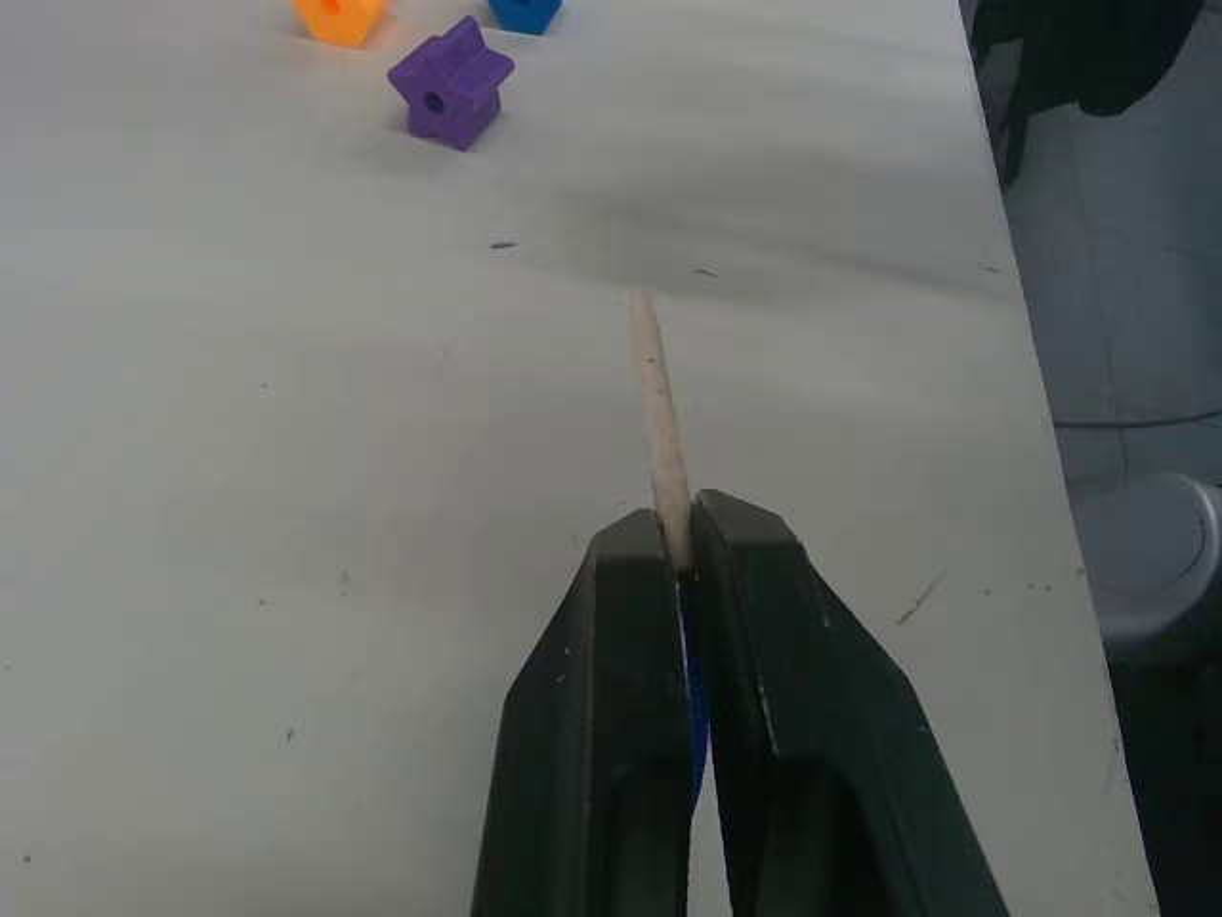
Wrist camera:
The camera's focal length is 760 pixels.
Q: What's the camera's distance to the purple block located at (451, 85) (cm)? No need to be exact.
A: 24
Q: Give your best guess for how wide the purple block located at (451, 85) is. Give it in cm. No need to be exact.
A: 4
